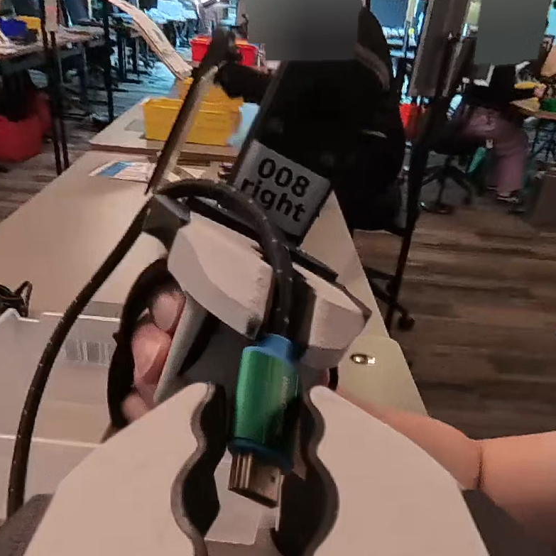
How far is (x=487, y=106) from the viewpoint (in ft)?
15.087

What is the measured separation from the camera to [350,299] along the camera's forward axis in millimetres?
220

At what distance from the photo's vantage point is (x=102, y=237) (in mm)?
1223

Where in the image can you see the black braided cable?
(40,384)

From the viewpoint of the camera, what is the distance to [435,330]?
260.1cm

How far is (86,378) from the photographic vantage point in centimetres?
62.8

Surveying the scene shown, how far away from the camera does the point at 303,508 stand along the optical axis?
0.463m

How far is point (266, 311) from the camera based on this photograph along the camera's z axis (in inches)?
5.75

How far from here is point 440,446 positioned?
436 mm
